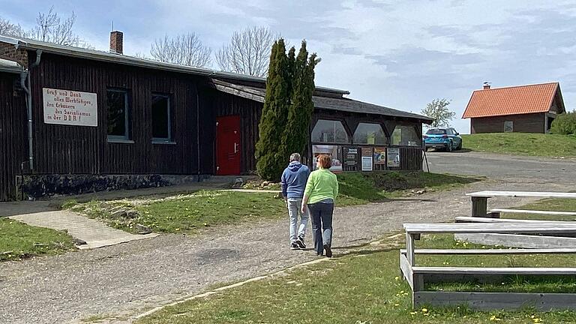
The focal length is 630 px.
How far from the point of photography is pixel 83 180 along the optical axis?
19547 millimetres

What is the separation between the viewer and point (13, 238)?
12.0 metres

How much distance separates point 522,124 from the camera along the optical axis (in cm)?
5738

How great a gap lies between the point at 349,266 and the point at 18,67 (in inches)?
500

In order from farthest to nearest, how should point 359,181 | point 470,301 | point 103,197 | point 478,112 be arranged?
point 478,112 > point 359,181 > point 103,197 > point 470,301

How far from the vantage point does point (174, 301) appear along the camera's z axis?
24.7 feet

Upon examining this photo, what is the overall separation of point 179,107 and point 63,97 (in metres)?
4.59

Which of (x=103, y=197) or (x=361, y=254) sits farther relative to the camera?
(x=103, y=197)

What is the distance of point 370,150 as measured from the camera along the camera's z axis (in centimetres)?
2459

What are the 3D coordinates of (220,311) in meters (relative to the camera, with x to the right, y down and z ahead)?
(-0.72, 1.61, 6.74)

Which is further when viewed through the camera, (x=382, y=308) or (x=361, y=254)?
(x=361, y=254)

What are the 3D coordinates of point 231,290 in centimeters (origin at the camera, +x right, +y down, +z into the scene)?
(-71, 162, 790)

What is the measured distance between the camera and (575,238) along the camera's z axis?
9.48 metres

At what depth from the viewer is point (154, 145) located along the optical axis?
21.7 metres

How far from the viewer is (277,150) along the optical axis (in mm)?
19719

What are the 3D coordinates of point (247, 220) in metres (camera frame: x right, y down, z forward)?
(-0.97, 1.42, 15.20)

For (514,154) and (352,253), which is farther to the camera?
(514,154)

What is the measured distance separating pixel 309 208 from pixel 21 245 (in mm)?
5297

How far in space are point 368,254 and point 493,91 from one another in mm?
55133

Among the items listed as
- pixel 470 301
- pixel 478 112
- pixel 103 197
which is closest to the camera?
pixel 470 301

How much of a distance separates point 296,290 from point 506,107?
180 ft

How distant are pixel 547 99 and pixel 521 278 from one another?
53772mm

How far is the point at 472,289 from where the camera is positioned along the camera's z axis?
6.87 metres
